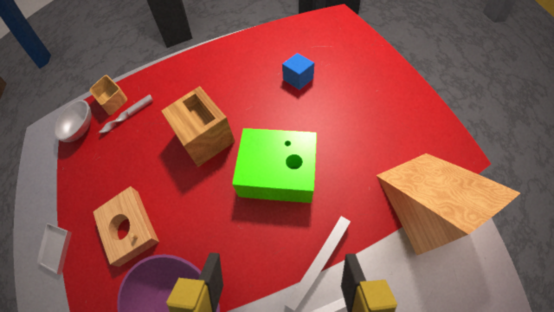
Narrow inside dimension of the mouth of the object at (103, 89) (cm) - 3.9 centimetres
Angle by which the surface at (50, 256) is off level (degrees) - 0°
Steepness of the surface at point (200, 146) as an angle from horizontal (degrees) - 90°
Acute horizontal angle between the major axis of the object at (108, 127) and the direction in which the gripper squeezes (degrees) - 37°
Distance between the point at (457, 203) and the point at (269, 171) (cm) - 19.7 centimetres
